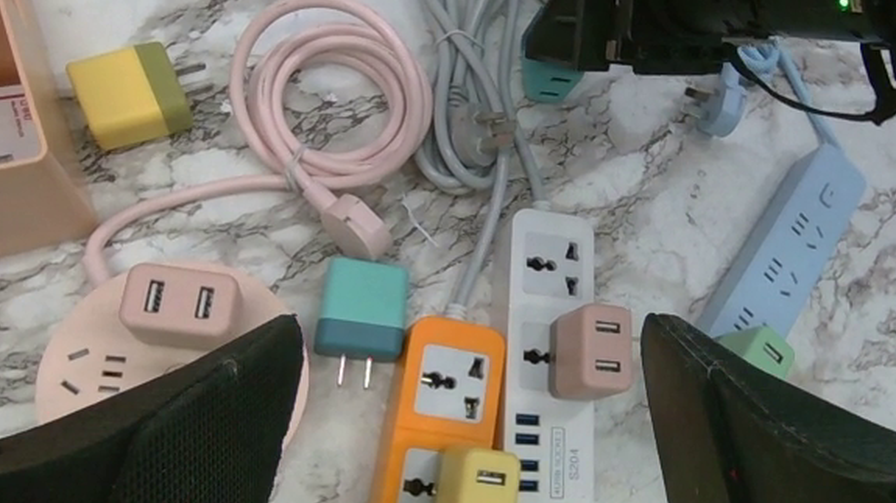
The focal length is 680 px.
**Would turning the camera left reduce the error in centring the blue power strip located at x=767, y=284?**
no

**Wedging a spacer between the blue power strip and the green charger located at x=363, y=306, should it be placed just right or left of the blue power strip in the image?**
left

